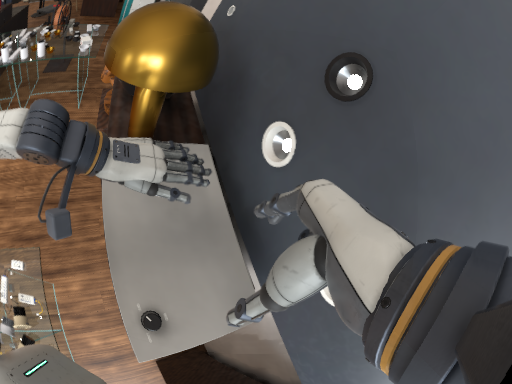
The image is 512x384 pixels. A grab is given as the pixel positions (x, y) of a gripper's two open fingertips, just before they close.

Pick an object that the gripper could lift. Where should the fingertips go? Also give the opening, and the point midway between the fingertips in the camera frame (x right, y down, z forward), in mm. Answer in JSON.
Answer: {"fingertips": [[139, 328], [162, 312]], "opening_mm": 51, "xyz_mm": [-171, 209, 261]}

